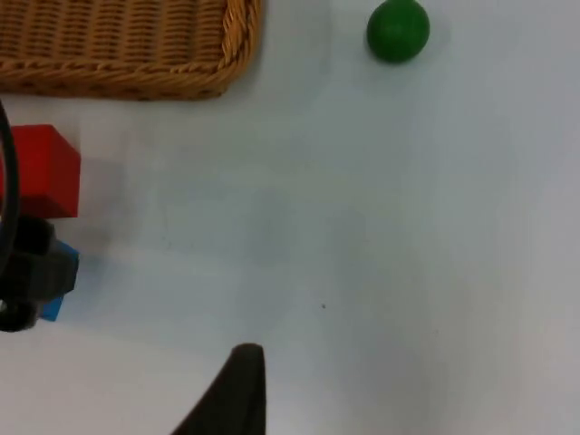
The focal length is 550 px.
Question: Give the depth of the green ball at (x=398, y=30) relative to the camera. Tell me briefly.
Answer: Looks like 38.2 cm.

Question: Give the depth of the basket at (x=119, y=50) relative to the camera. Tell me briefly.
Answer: Looks like 40.9 cm.

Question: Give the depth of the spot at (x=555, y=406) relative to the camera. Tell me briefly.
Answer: Looks like 34.2 cm.

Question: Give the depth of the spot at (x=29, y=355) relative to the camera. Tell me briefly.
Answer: Looks like 36.0 cm.

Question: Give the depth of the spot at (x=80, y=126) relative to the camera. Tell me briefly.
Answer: Looks like 40.8 cm.

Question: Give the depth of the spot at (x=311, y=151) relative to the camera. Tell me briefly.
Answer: Looks like 39.7 cm.

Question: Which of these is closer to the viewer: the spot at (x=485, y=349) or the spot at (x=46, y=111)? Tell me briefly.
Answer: It's the spot at (x=485, y=349).

